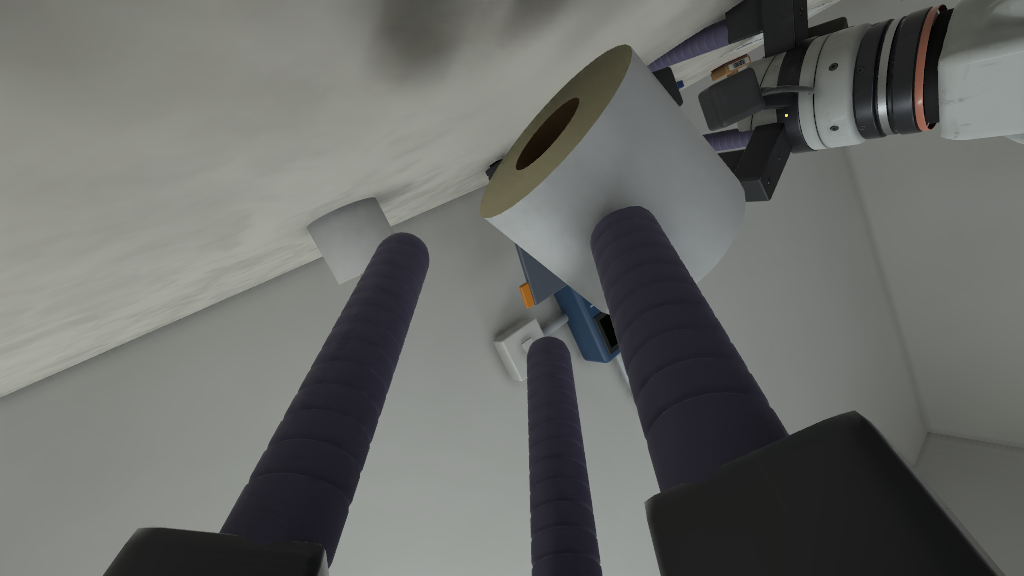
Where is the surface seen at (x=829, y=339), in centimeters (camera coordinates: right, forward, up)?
(112.0, 142.4, -18.2)

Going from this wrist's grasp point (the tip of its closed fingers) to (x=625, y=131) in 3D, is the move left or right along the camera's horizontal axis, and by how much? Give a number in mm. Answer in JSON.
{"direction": "right", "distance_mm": 23}

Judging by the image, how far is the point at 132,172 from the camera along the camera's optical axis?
4.36 inches

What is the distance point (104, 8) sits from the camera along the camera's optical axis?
61 mm

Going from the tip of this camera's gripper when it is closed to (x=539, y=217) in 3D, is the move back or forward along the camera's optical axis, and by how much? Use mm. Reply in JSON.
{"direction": "back", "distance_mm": 42}

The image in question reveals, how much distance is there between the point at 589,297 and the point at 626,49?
0.066 metres

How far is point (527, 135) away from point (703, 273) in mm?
68

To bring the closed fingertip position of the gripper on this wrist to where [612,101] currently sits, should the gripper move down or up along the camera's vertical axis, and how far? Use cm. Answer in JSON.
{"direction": "up", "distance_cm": 3.2}

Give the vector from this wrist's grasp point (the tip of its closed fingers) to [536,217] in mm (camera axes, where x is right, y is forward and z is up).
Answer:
(4, -42, 10)

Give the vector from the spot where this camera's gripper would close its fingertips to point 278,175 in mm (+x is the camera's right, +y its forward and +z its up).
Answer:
(-100, 28, 39)

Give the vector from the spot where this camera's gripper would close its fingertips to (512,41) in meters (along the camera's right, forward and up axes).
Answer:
(-0.002, 0.007, 0.083)

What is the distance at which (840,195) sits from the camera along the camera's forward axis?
1554 mm

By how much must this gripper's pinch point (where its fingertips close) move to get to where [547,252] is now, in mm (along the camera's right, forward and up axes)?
(7, -32, 2)

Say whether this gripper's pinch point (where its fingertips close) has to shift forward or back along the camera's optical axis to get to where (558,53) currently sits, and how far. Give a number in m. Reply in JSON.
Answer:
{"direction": "forward", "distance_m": 0.046}

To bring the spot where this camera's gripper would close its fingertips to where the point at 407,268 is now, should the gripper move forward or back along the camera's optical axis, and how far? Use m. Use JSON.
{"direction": "back", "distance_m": 0.027}

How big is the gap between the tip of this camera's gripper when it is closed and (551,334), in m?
0.682

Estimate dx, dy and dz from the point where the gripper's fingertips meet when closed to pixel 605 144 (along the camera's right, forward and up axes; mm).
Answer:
(18, -53, 24)

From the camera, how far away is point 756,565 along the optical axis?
36 millimetres

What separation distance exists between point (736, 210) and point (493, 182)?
0.231ft

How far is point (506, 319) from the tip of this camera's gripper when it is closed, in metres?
0.623
